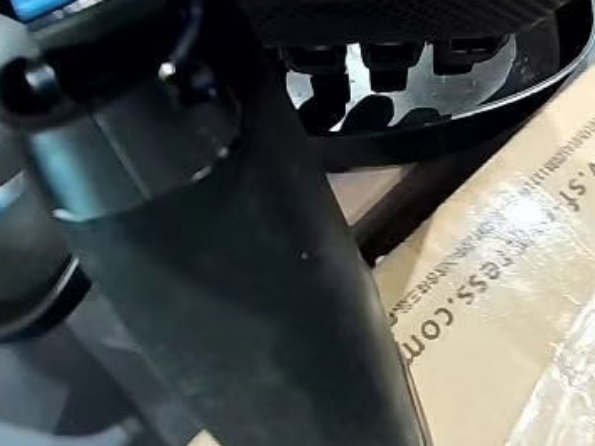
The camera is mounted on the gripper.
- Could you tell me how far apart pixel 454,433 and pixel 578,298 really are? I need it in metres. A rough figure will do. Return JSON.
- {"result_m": 0.05}
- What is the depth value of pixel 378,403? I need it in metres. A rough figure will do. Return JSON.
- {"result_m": 0.08}
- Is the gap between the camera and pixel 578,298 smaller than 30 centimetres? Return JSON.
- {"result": true}
